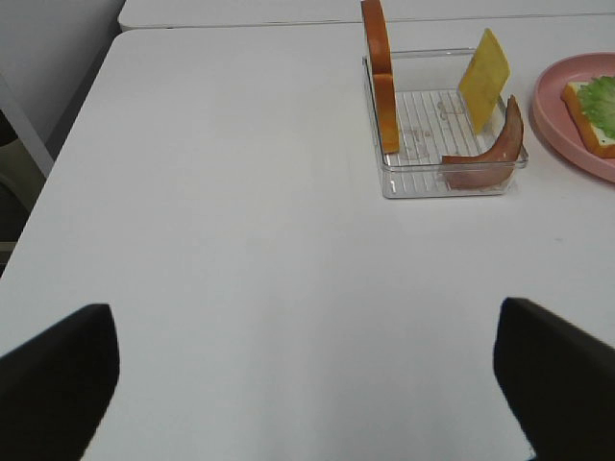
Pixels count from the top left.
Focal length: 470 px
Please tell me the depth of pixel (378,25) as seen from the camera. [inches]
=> 17 inches
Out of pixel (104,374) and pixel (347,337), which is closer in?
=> Pixel (104,374)
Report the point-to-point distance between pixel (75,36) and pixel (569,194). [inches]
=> 26 inches
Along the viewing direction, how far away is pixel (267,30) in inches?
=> 27 inches
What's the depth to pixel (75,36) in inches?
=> 27 inches
